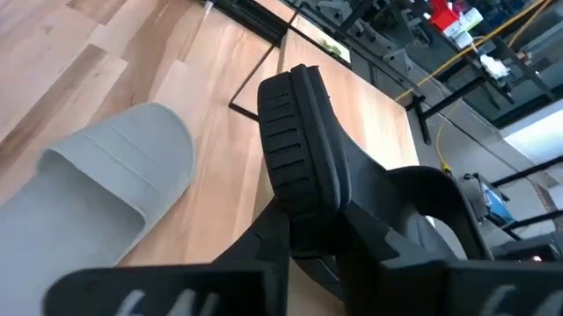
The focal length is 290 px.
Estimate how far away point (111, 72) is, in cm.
33.1
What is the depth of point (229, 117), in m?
0.40
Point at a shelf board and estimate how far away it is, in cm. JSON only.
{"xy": [352, 115], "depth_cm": 29.9}
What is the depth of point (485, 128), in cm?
446.7
